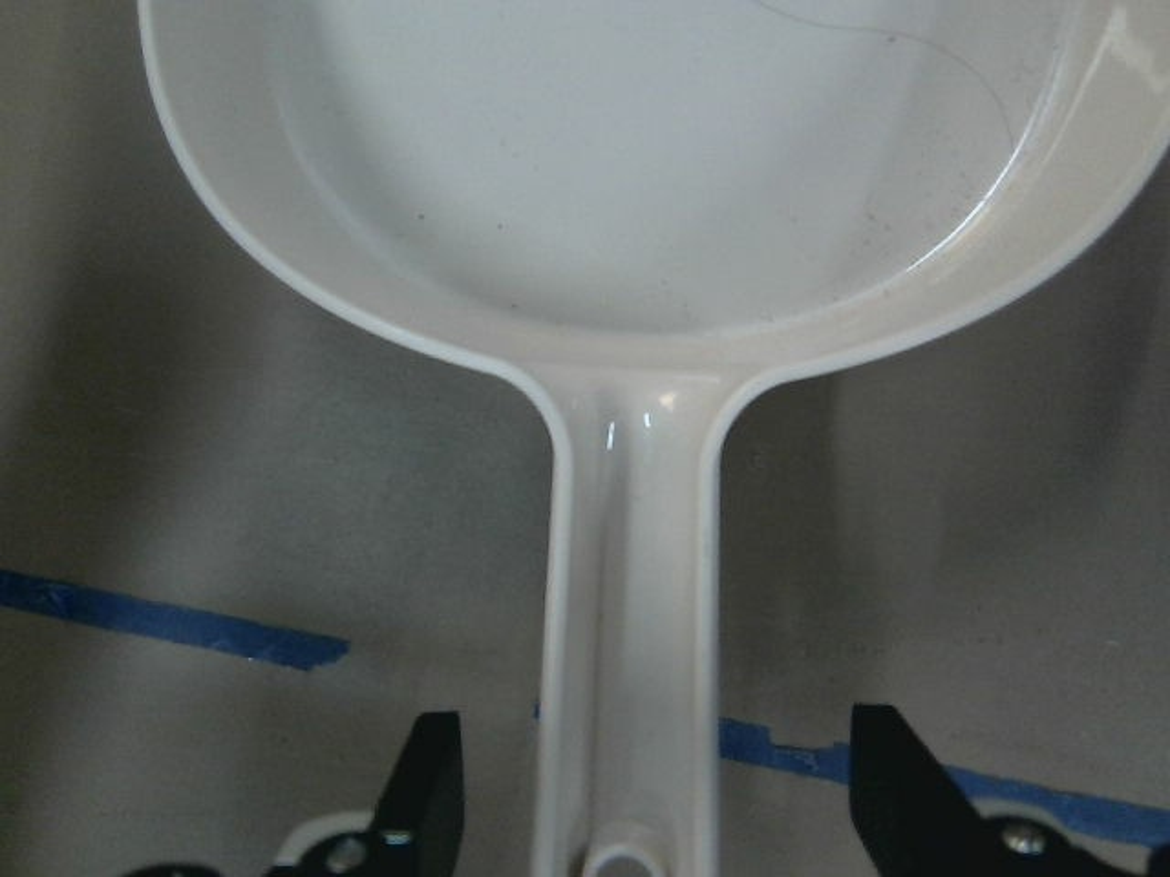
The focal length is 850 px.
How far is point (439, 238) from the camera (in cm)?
21.9
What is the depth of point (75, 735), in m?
0.230
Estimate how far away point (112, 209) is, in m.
0.228
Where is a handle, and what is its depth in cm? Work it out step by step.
Location: (631, 612)
Edges: (546, 624), (716, 627)
Span in the image = √((716 − 546)² + (627 − 624)²) = 170 px
Actual span ≈ 3.0 cm
Depth = focal length × actual span ÷ span in the image = 850 × 3.0 ÷ 170 = 15.0 cm
